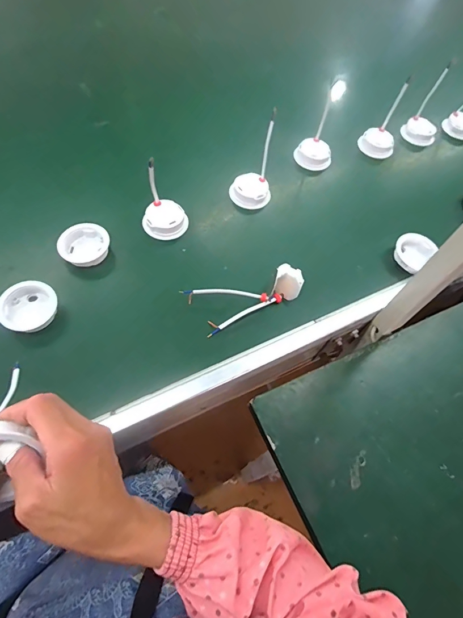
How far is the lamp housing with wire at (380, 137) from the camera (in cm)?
71.9
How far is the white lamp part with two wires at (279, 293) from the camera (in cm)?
53.0
